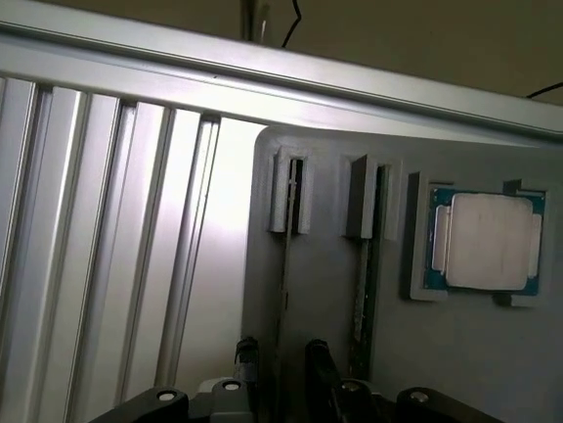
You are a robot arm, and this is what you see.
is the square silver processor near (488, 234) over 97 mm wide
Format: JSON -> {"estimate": false}
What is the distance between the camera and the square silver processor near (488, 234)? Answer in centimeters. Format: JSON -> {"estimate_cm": 16.7}
